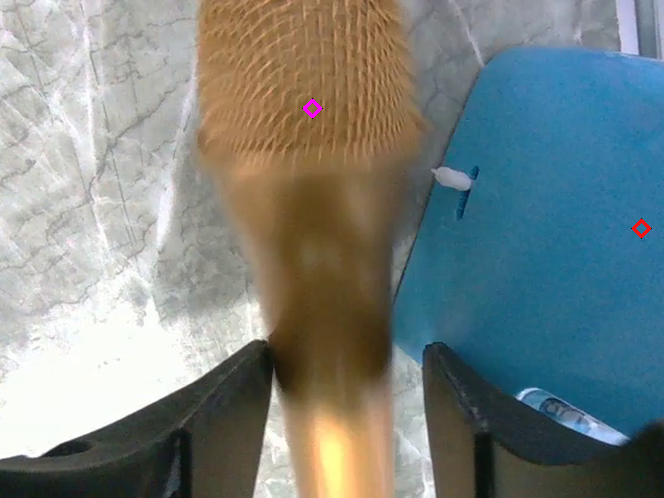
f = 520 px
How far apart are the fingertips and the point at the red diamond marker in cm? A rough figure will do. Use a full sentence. The point at the red diamond marker is located 8 cm from the end effector's fingertips.
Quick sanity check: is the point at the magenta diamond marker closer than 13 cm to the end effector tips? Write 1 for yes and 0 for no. 1
